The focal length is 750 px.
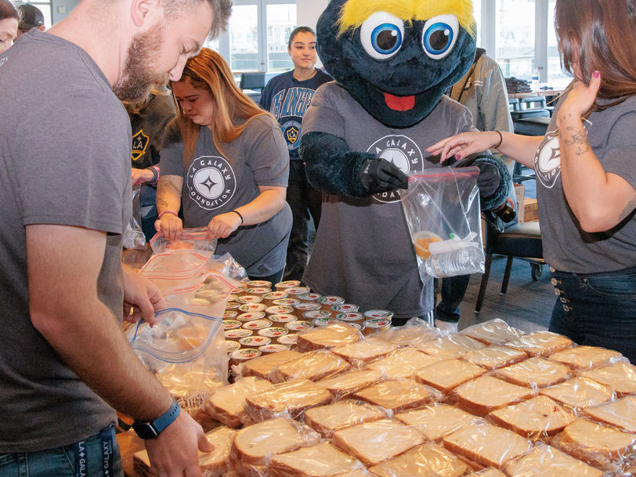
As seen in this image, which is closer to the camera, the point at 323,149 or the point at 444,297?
the point at 323,149

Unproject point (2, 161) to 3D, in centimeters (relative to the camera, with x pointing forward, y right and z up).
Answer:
(103, -43, 10)

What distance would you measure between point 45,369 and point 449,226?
131 cm

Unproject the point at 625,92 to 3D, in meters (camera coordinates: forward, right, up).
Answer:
(1.74, 0.72, 0.34)

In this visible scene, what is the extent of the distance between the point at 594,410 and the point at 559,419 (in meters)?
0.07

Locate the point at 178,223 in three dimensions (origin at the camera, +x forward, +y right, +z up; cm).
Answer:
(244, -45, 5)

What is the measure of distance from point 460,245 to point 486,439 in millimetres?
974

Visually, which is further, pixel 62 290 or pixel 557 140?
pixel 557 140

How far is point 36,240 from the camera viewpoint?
40.0 inches

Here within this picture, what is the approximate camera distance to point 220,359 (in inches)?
64.0

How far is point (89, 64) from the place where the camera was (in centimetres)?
110

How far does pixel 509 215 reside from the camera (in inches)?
90.2

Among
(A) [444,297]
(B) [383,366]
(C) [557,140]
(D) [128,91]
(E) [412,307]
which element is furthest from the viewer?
(A) [444,297]

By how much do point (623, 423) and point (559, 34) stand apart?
101 cm

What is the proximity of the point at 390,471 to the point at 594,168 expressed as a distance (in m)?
0.87

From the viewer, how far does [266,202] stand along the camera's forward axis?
101 inches

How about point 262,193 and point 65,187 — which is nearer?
point 65,187

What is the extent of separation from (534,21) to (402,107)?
11.7 metres

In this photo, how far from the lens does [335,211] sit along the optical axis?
2326 mm

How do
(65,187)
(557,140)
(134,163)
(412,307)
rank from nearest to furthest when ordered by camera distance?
(65,187)
(557,140)
(412,307)
(134,163)

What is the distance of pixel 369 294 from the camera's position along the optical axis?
2.30m

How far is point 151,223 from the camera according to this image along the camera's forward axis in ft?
12.5

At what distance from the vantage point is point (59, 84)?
3.41ft
